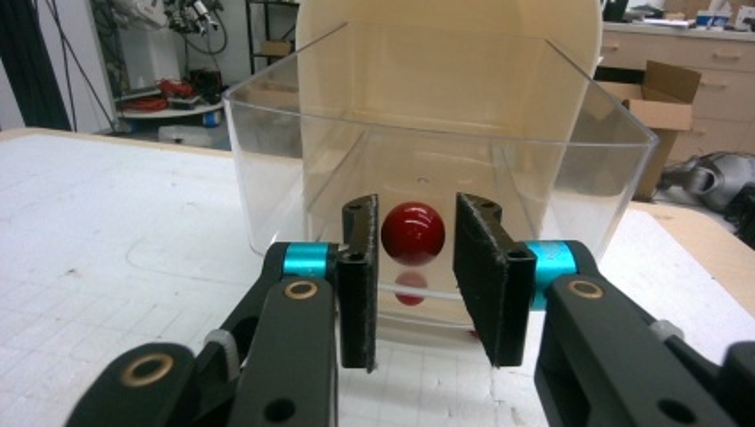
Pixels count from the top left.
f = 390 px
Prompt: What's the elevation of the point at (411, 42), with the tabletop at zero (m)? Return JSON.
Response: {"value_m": 0.159}

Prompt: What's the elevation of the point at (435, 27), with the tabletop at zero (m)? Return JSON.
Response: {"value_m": 0.170}

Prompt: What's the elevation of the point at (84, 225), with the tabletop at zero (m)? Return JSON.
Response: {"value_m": 0.000}

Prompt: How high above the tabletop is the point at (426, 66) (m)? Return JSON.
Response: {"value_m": 0.144}

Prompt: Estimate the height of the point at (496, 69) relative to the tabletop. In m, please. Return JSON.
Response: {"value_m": 0.146}

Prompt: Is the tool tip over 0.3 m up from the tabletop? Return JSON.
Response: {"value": false}

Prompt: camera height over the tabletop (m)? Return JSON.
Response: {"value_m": 0.179}

